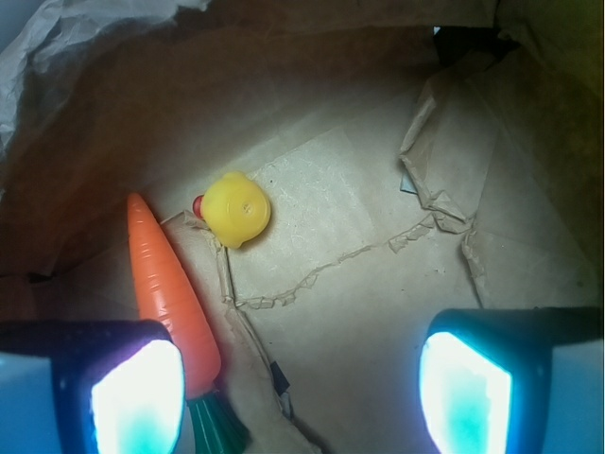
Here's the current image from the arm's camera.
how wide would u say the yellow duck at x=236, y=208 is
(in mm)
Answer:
about 30 millimeters
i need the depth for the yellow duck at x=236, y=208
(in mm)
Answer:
about 141 millimeters
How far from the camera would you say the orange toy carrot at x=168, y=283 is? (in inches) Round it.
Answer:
about 5 inches
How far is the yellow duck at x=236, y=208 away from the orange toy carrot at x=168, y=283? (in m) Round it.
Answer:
about 0.05 meters
